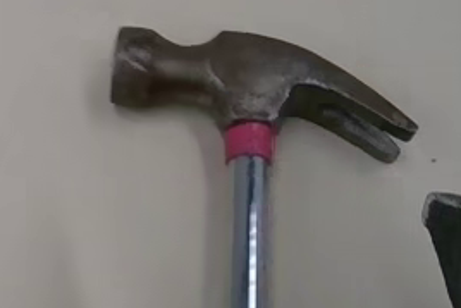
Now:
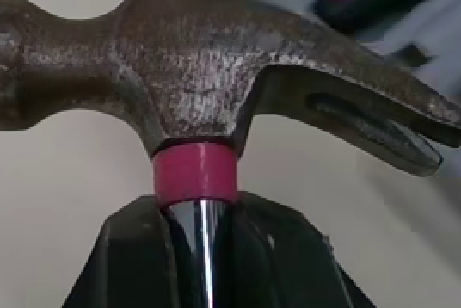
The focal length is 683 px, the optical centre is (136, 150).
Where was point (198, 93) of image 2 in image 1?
moved
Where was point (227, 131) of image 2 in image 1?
moved
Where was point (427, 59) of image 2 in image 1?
out of view
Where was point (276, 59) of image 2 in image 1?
moved
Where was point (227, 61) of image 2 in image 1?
moved
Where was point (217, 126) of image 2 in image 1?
moved
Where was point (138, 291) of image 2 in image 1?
on the gripper
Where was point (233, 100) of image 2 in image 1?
moved
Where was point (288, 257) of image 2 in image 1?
on the gripper
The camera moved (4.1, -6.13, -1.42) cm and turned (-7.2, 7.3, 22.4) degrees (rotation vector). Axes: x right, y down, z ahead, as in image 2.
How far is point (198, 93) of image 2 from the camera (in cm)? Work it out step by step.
In image 1: it moved, so can't triangulate
Depth by eye ~ 9.6 cm
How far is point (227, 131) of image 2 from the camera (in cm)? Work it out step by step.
In image 1: it moved, so can't triangulate
Depth by eye ~ 9.4 cm
